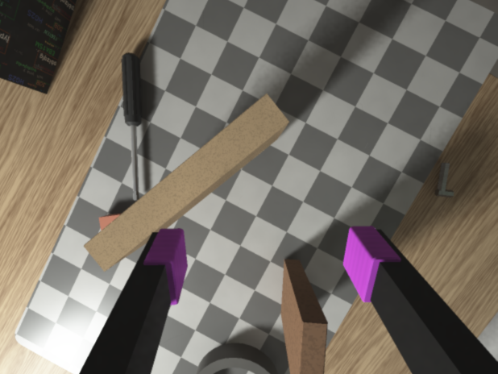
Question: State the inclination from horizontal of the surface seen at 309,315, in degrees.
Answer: 90

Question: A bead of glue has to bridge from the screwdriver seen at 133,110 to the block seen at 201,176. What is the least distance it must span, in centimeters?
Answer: 1.9

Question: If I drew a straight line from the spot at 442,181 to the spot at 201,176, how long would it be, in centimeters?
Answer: 24.7

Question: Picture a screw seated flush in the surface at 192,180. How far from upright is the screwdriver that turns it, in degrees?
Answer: 0

